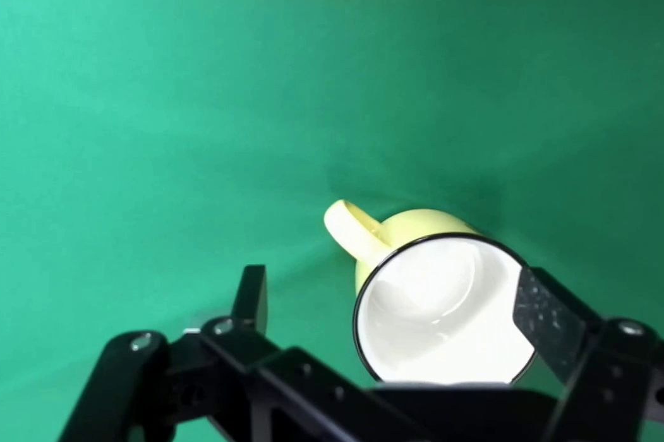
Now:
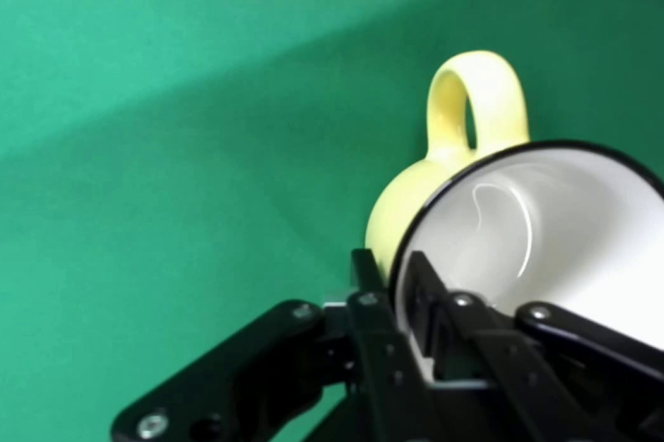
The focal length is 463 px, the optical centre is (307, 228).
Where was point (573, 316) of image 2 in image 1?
on the gripper
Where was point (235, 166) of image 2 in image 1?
hidden
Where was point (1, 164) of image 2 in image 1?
[78, 359]
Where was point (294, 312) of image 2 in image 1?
on the gripper
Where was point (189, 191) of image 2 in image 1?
hidden
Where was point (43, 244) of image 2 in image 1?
hidden
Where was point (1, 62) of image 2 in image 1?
[72, 305]
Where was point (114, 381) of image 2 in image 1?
out of view
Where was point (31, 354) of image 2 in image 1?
out of view
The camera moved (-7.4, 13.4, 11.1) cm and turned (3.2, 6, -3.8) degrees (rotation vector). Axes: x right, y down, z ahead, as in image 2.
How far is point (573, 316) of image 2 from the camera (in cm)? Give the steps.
Match in image 1: it moves with the camera, so can't triangulate
Depth by eye ≈ 12.0 cm
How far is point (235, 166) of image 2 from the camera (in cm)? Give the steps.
Match in image 1: hidden, so can't triangulate
Depth by eye ≈ 21.5 cm
